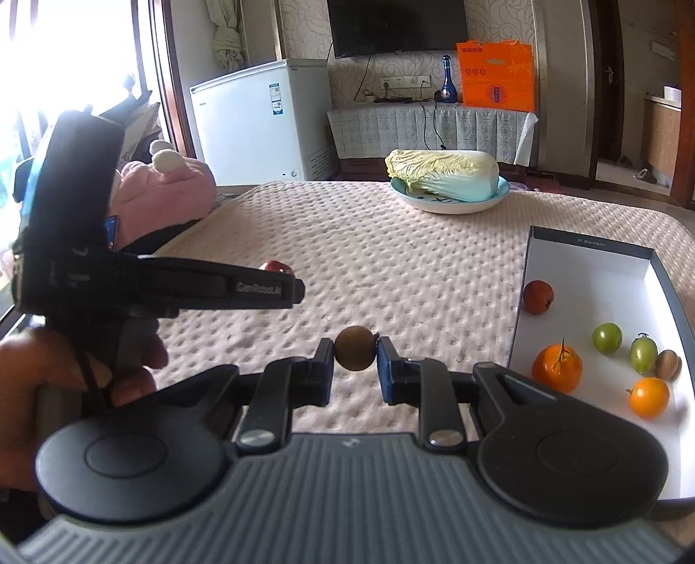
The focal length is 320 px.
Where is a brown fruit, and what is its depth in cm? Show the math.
Position in the image: (355, 354)
Endpoints: (354, 371), (355, 325)
Size in pixels = sqrt((355 - 354)**2 + (371 - 325)**2) = 46 px
Actual size ~ 1.9 cm
Distance from the camera = focal length * actual size / size in pixels = 320 * 1.9 / 46 = 13.2 cm
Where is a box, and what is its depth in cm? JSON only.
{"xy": [608, 278], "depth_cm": 28.4}
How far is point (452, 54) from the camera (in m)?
1.627
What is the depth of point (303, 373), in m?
0.093
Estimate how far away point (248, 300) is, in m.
0.139
